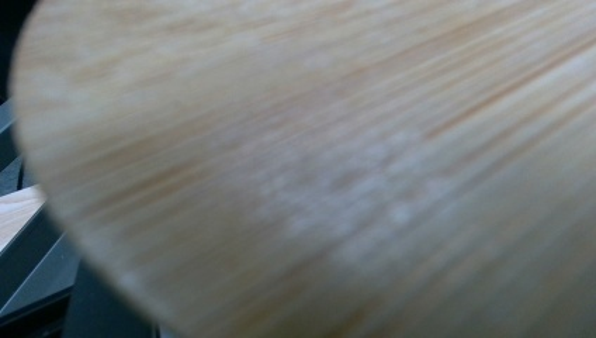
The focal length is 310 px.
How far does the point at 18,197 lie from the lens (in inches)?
11.79

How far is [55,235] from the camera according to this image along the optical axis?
14.4cm

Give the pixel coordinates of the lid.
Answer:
[338,162]

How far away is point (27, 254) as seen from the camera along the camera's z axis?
135 millimetres

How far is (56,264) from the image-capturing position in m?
0.14
